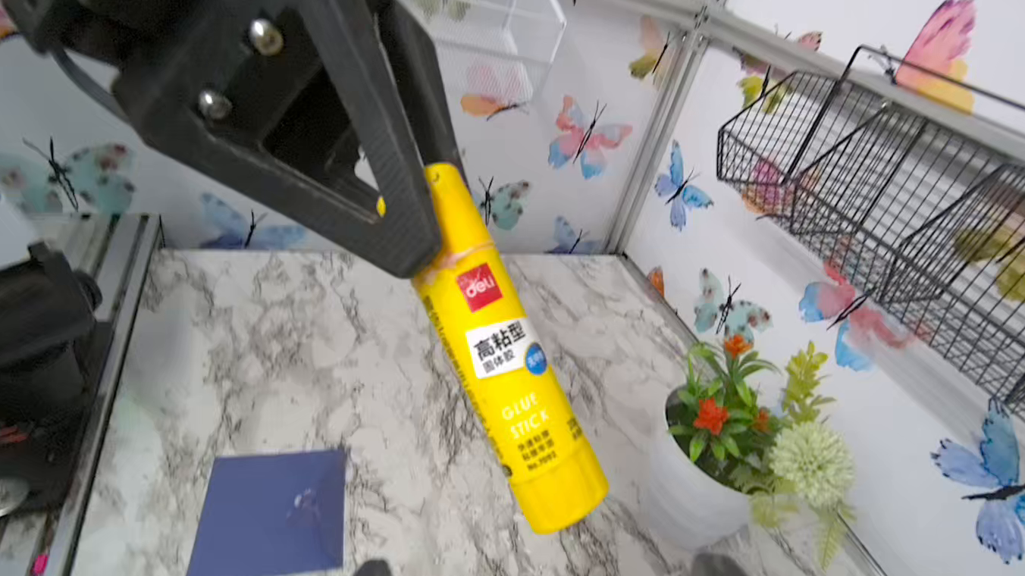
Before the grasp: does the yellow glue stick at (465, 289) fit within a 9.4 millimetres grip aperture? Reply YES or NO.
NO
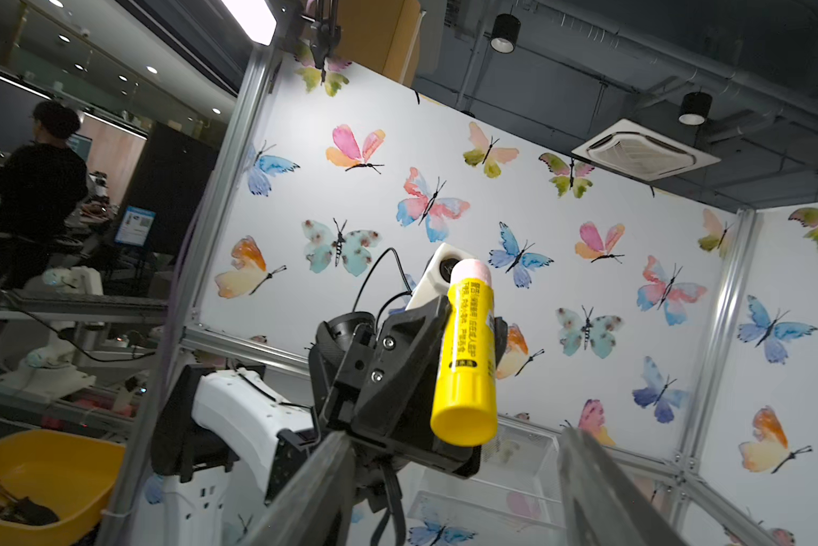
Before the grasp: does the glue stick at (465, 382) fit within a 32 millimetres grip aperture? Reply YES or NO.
YES
